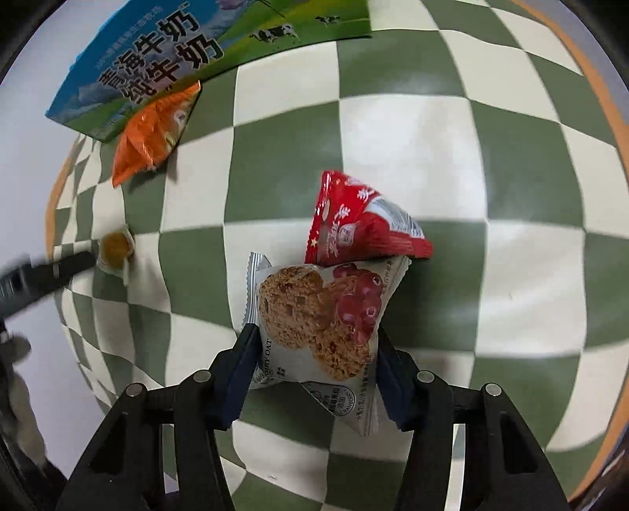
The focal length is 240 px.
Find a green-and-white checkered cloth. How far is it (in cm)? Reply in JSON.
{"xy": [413, 130], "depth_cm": 10.3}
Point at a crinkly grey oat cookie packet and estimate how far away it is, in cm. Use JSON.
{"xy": [319, 315], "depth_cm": 9.2}
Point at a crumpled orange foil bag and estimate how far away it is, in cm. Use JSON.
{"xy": [151, 134], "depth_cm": 14.7}
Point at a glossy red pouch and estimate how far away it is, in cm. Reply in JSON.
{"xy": [354, 224], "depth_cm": 9.9}
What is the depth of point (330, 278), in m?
0.095
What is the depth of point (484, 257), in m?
0.100
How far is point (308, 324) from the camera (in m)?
0.093
